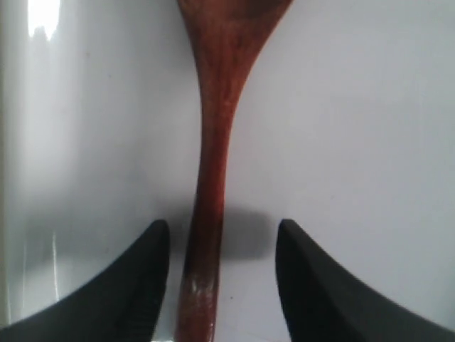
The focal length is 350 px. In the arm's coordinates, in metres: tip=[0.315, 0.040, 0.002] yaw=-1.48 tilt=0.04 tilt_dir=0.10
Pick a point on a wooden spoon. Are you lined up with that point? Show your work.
Wooden spoon: at (229, 31)
Going straight down, the gripper lands at: (225, 249)
Offset right in the picture ≈ -0.001 m
Offset up in the picture ≈ 0.070 m
Picture right, in the arm's axes = (cos(yaw), sin(yaw)) = (cos(-1.48), sin(-1.48)) = (0.091, -0.996)
Picture up, in the arm's axes = (-sin(yaw), cos(yaw)) = (0.996, 0.091)
Move = offset right × picture right + offset up × picture up = -0.001 × (0.091, -0.996) + 0.070 × (0.996, 0.091) = (0.070, 0.007) m
Goal = tip + move = (0.315, 0.040) + (0.070, 0.007) = (0.385, 0.047) m
Distance to move = √(0.070² + 0.007²) = 0.070 m
Lined up (within 0.02 m)? 0.070 ≥ 0.02, so no
